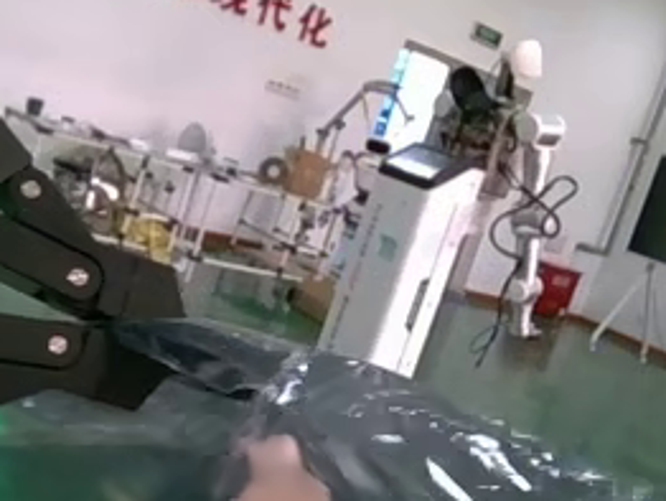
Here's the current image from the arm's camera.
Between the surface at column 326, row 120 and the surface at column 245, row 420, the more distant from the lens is the surface at column 326, row 120.
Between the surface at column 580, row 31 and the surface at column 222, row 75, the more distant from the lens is the surface at column 580, row 31.
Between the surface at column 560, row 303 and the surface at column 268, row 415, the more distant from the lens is the surface at column 560, row 303.
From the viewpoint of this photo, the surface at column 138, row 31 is 5.71 m away.
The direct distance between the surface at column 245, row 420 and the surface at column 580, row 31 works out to 7.44 m.
